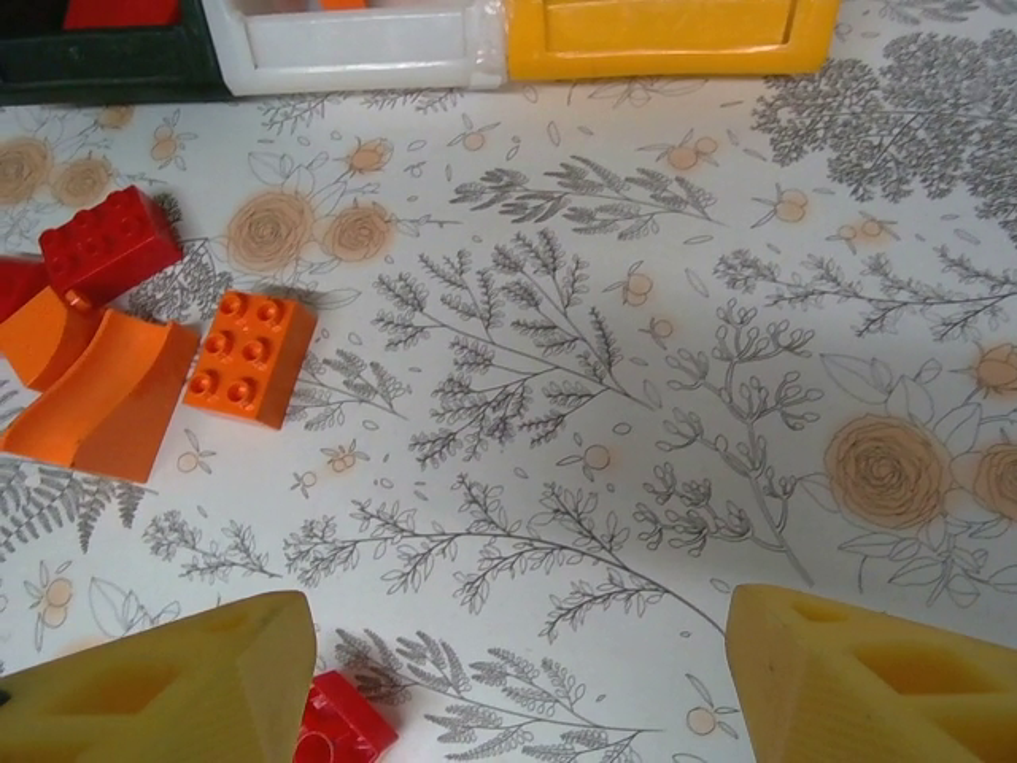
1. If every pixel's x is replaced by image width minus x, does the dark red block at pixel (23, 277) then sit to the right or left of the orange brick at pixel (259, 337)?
Right.
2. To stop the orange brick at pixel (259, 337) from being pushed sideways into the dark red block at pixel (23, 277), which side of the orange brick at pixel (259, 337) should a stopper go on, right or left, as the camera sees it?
Left.
